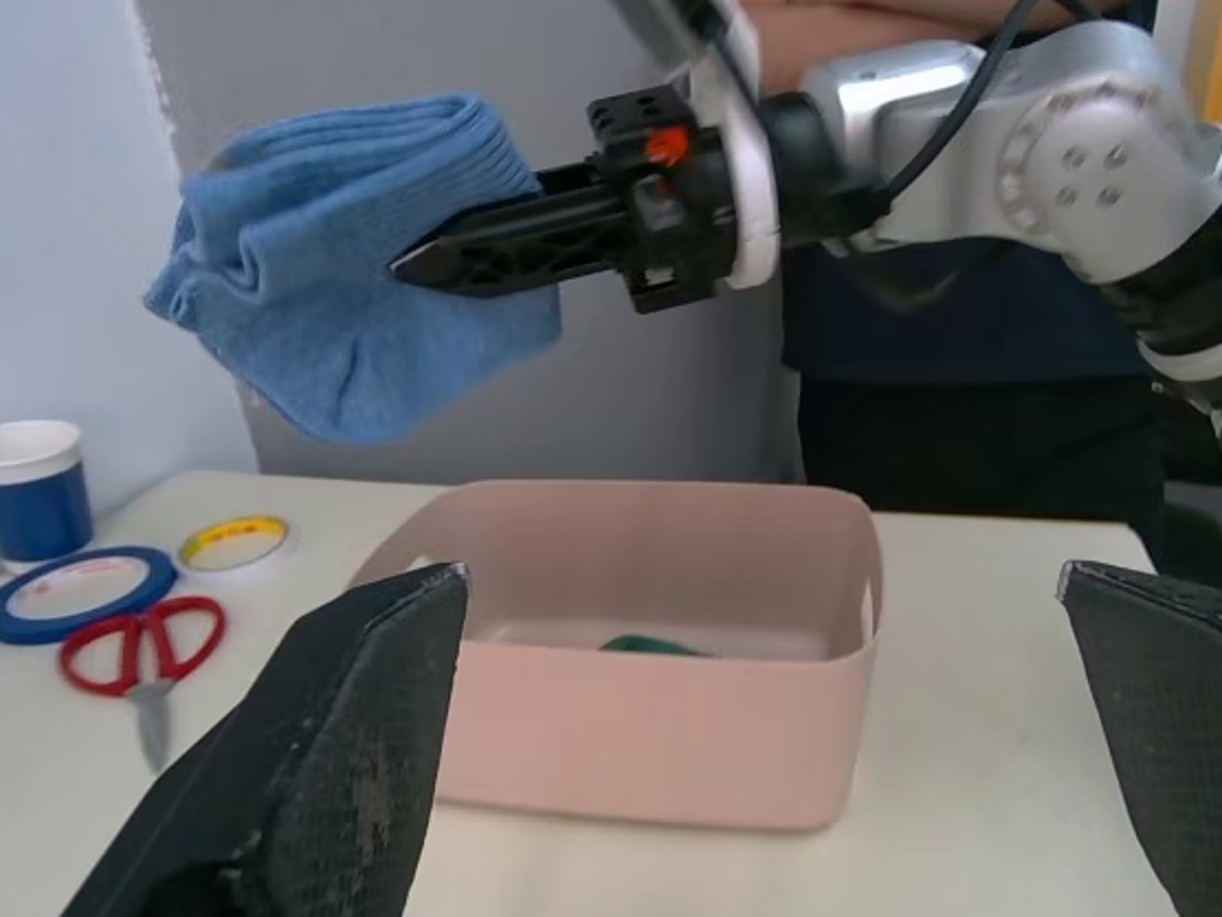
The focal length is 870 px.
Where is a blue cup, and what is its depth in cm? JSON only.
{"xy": [34, 487], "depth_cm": 60.1}
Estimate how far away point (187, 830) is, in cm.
5.7
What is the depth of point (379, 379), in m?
0.271
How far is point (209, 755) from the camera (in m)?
0.062
